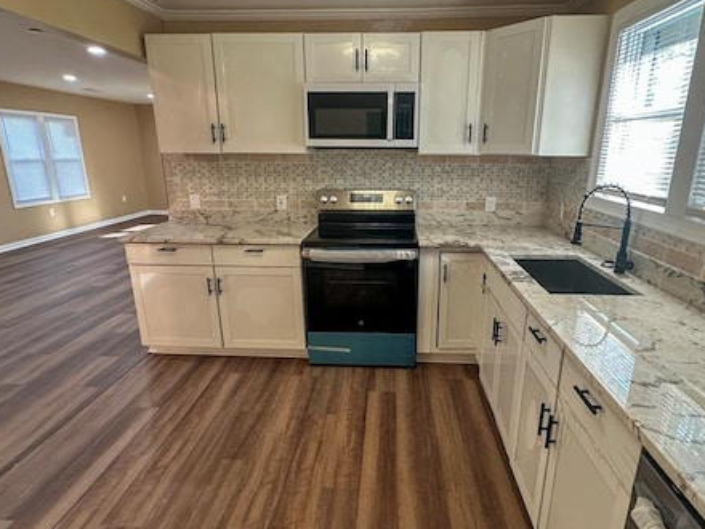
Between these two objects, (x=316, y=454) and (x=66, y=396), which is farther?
(x=66, y=396)

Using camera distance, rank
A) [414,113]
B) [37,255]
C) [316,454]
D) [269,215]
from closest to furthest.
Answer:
1. [316,454]
2. [414,113]
3. [269,215]
4. [37,255]

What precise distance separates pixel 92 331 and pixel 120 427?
1583mm

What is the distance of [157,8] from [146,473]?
285 centimetres

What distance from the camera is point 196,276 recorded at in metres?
2.95

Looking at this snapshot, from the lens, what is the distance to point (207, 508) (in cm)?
183

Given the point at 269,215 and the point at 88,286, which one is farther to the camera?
the point at 88,286

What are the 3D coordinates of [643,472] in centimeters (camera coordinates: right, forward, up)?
(62, 86, -44)

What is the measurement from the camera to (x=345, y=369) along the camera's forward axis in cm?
292

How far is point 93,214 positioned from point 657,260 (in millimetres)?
8978

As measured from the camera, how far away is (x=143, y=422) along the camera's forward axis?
2436 millimetres

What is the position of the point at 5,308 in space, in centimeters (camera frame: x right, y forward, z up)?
(-327, 424, -42)

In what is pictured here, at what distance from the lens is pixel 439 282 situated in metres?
2.73

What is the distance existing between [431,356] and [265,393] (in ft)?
3.77

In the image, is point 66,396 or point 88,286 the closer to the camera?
point 66,396

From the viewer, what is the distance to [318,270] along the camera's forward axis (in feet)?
8.98

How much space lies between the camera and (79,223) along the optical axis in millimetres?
7936

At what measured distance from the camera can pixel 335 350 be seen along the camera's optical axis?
9.52 ft

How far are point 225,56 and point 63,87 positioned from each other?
5698mm

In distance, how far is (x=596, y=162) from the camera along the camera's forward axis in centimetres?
235

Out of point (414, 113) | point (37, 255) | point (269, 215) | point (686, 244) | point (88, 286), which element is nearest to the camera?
point (686, 244)

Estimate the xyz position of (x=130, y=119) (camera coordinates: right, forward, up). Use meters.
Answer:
(-4.56, 9.17, 3.00)

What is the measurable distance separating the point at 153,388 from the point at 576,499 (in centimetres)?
248
